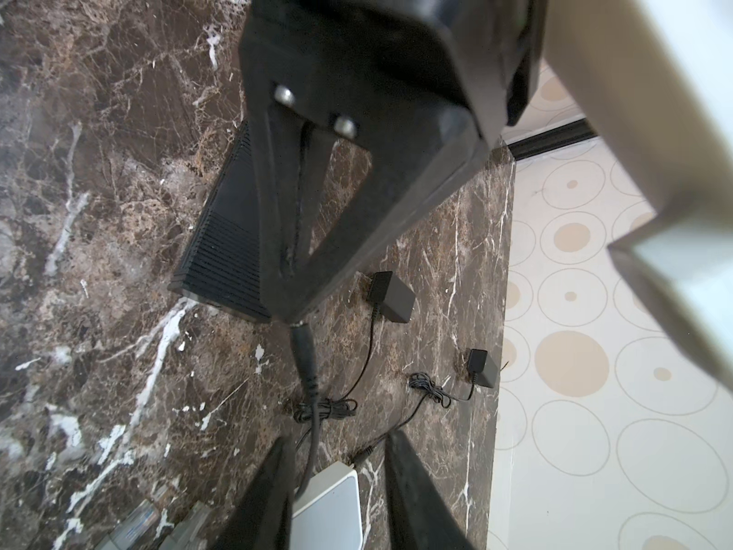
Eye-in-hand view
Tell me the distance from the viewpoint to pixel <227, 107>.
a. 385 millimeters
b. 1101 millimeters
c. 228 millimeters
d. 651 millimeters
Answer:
c.
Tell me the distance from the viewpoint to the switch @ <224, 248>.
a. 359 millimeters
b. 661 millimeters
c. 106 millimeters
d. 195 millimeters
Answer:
d.
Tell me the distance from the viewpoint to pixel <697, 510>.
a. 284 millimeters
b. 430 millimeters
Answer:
b.
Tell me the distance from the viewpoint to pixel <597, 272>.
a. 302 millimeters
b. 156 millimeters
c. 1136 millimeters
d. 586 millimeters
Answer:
d.
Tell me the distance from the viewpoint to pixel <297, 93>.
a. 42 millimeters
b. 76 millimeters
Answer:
b.
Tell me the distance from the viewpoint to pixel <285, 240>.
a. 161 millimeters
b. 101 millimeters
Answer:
b.
